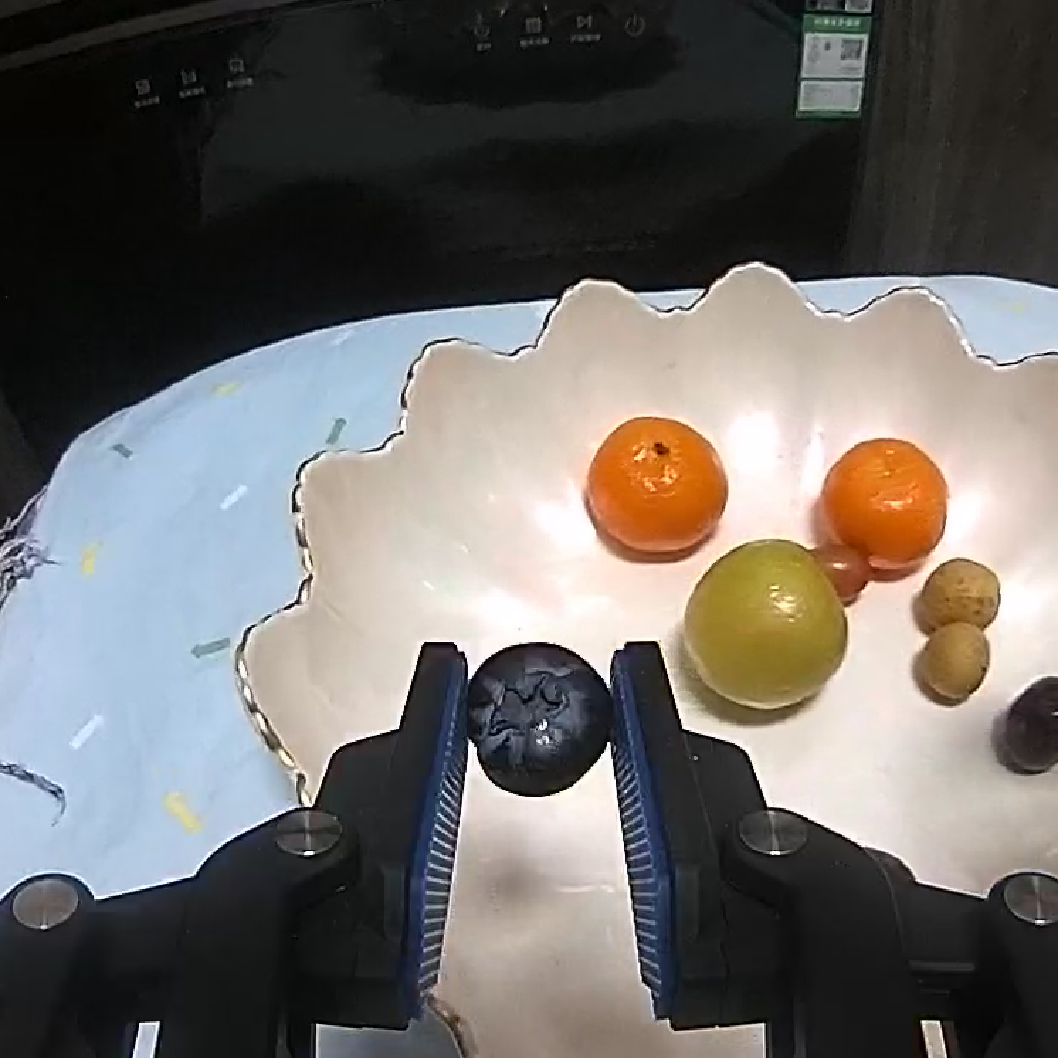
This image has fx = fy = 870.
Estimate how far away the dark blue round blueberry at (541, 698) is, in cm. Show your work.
Real size ≈ 2.2 cm
Edge pixels: (541, 643), (541, 796)
Size in pixels = 796 - 643 = 153 px
Depth = focal length · real size / size in pixels = 870 · 2.2 / 153 = 12.5 cm
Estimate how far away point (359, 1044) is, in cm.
18.1
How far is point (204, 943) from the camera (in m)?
0.060
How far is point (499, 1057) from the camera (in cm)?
13.5
